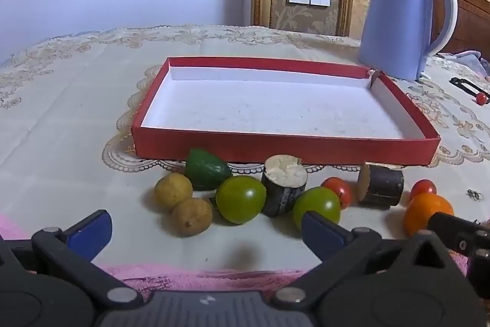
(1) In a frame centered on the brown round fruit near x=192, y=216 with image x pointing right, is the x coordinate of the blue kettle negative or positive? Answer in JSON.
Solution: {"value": "positive"}
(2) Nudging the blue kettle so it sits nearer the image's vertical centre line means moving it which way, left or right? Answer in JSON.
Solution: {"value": "left"}
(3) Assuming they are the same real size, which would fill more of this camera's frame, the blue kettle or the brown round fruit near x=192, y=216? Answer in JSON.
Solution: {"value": "the brown round fruit"}
